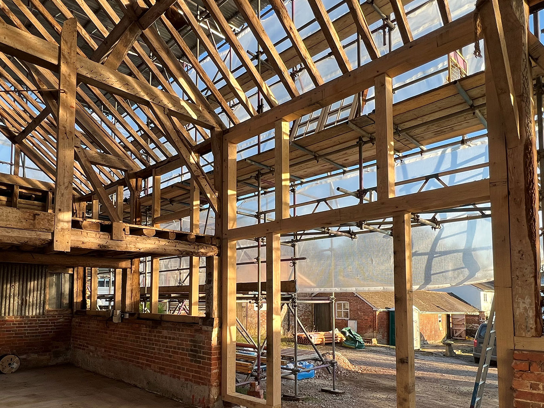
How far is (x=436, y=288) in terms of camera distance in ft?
37.7

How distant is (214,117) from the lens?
8.05m

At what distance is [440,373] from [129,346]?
26.1ft

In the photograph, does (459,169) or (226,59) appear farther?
(226,59)

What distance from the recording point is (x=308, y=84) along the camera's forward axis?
11473 mm

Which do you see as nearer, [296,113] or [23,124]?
[296,113]

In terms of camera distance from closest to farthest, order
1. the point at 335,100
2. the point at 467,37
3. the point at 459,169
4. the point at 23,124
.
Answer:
the point at 467,37 < the point at 335,100 < the point at 459,169 < the point at 23,124

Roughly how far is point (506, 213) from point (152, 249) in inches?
192

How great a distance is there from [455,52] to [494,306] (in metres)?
4.99

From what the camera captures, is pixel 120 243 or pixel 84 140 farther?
pixel 84 140

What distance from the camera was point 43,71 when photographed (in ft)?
24.8

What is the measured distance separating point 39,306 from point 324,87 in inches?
381

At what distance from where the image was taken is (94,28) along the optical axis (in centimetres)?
1248

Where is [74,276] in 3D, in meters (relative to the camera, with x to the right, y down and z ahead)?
(-5.49, 2.00, 12.66)

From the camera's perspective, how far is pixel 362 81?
5.99 metres

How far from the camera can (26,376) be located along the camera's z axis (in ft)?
34.0

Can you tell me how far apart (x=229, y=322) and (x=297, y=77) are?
5834 mm

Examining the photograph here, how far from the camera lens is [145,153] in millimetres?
10493

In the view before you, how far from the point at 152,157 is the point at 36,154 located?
4.61 metres

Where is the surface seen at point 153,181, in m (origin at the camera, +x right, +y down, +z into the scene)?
(-2.36, -0.46, 9.13)

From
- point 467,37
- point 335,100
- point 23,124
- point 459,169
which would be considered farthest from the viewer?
point 23,124

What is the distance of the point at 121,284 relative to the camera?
31.4ft

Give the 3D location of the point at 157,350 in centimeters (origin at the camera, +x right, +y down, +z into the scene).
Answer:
(-206, 264, 828)
